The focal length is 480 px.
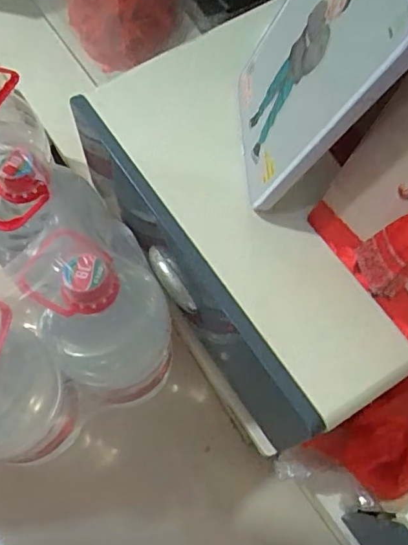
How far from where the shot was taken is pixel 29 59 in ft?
3.368

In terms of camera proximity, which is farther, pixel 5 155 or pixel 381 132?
pixel 5 155

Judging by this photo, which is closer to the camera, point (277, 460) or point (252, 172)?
point (252, 172)

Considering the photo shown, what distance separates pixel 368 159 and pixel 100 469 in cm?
59.9

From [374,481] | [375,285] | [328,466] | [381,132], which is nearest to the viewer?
[381,132]

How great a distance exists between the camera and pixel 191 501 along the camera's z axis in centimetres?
74.6

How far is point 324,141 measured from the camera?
0.452 meters

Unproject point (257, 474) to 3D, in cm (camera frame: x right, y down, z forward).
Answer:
(8.5, 32.4, 75.9)

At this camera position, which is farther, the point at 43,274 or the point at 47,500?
the point at 47,500

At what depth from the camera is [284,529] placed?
73.6 centimetres

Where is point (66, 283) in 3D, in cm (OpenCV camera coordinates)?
(-14.2, 1.2, 48.9)

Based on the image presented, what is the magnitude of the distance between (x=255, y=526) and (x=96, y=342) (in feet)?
1.334

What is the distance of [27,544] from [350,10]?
80.3 centimetres

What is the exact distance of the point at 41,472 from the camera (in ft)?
2.439

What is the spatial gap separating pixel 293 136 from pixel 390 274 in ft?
0.542

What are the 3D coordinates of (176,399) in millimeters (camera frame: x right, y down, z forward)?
(-48, 216, 802)

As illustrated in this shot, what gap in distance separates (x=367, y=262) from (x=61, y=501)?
1.930ft

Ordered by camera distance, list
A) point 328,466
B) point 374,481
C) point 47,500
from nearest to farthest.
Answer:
1. point 374,481
2. point 328,466
3. point 47,500

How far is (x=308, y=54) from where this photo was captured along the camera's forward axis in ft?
1.609

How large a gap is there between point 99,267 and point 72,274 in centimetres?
2.8

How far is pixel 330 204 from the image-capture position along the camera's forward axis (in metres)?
0.519

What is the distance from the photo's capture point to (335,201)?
1.692ft

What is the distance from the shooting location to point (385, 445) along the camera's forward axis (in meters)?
0.594
